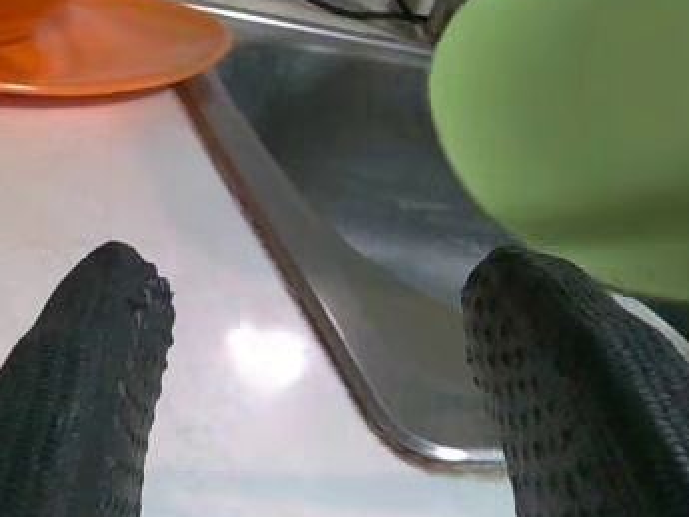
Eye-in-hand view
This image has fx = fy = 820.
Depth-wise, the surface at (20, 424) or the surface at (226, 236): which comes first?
The surface at (20, 424).

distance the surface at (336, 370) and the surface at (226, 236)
7.1 centimetres.

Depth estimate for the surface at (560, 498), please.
7.9 centimetres.

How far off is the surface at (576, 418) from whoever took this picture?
7.5 centimetres.

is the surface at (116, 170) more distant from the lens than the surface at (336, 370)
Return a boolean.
True

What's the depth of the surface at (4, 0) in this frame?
31.1 centimetres.

